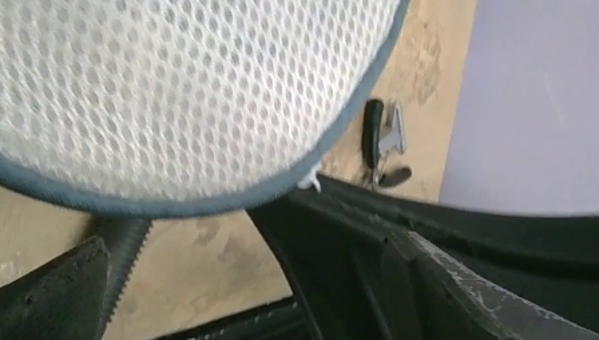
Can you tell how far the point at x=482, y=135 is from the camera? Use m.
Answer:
0.677 m
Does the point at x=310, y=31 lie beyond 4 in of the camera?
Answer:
yes
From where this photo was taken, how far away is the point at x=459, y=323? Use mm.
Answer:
109 mm
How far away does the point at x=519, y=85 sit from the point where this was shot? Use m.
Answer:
0.656 m
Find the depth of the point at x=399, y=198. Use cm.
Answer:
17.6 cm
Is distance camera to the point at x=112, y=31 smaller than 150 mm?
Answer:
yes
